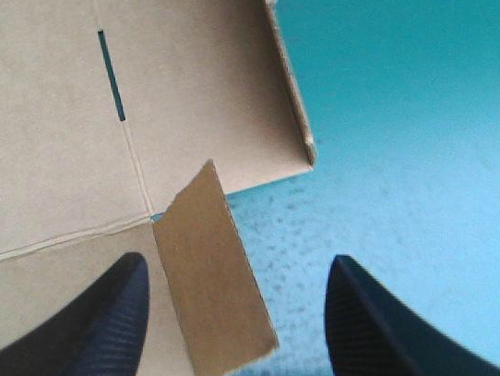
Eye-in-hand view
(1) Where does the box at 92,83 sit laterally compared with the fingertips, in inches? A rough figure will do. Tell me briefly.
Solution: The left/right gap between the gripper fingers and the box at 92,83 measures 3 inches left.
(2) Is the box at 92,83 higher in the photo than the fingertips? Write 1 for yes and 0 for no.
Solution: 1.
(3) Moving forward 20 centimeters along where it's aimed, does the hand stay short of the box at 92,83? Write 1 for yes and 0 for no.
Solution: 0
